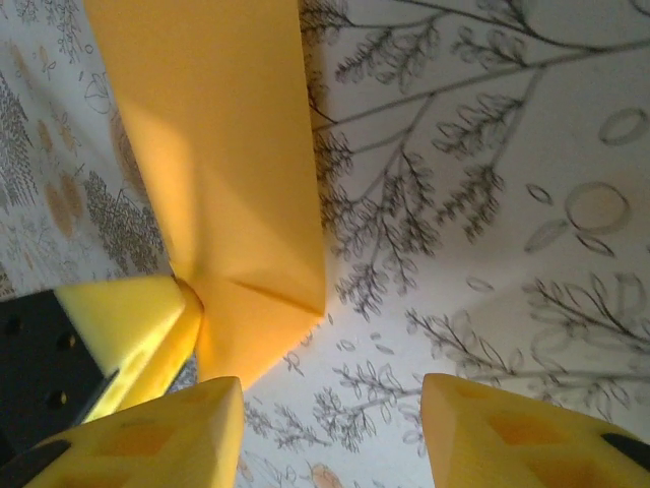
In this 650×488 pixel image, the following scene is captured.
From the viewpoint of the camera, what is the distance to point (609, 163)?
0.214 feet

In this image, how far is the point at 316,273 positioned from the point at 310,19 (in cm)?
6.8

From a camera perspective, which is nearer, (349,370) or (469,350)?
(469,350)

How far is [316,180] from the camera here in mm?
109

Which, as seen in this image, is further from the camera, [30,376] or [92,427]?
[30,376]

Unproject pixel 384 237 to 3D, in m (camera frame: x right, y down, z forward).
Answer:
(0.014, -0.002, 0.101)

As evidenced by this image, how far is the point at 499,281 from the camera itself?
85mm

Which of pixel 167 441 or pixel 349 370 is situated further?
pixel 349 370

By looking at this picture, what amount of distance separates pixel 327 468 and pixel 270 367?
1.82 inches

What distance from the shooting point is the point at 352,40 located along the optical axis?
0.088 meters

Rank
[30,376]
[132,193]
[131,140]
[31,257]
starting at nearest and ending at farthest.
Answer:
[30,376] < [131,140] < [132,193] < [31,257]

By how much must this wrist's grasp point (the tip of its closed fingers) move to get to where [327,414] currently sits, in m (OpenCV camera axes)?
(-0.001, 0.026, 0.050)

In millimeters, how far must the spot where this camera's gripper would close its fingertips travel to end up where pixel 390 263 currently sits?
35

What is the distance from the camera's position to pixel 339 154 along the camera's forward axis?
0.101 meters

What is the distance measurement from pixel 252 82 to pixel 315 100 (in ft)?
0.070

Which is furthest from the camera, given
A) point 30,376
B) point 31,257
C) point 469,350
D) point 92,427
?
point 31,257

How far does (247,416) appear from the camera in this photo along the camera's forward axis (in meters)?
0.187

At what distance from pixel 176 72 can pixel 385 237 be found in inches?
3.38

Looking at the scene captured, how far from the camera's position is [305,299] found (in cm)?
12.7

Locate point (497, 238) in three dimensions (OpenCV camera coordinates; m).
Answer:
(0.035, -0.001, 0.082)

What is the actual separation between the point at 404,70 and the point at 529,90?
2.5 cm

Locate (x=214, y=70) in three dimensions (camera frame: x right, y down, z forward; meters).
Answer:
(-0.033, -0.051, 0.115)

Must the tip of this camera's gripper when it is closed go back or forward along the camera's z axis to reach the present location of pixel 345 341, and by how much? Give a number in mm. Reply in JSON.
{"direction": "forward", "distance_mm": 30}

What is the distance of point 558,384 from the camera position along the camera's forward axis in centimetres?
8.4

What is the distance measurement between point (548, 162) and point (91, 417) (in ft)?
0.471

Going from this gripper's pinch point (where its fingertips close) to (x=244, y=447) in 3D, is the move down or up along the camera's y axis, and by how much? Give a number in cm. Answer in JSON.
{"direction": "down", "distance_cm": 6.9}

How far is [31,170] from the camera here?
0.939 feet
